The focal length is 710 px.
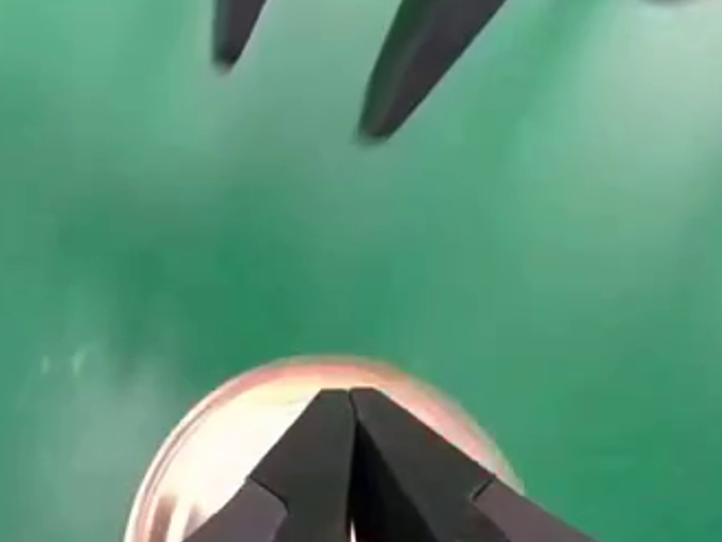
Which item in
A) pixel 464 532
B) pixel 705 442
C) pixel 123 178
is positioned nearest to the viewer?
pixel 464 532

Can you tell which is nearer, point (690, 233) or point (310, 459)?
point (310, 459)

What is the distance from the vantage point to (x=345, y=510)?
68 mm

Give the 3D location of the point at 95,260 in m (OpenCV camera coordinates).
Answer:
(-0.077, -0.003, 0.198)

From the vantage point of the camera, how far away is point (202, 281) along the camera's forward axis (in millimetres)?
208

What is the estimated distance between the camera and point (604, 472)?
229 mm

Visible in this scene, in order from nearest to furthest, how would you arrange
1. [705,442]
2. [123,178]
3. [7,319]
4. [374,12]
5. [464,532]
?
[464,532]
[7,319]
[123,178]
[705,442]
[374,12]

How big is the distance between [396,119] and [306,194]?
0.10m

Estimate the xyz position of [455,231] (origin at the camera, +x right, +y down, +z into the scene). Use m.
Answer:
(0.032, -0.014, 0.256)

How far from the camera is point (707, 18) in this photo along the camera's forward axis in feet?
1.31

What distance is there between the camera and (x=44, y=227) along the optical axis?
0.20m

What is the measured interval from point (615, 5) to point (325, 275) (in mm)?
241

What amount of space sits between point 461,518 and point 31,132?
19.3cm

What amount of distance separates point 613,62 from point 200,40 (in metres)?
0.20

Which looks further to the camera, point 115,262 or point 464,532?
point 115,262

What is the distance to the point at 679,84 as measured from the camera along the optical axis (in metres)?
0.36

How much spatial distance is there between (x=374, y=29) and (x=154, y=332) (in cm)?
16.5

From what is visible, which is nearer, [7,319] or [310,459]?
[310,459]

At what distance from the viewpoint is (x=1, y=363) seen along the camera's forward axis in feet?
0.57

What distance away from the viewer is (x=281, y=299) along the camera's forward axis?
21.5 cm

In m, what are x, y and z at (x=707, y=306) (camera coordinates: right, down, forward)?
(0.132, 0.014, 0.286)

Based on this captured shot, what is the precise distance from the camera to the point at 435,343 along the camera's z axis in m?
0.23

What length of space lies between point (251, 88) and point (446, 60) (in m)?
0.12
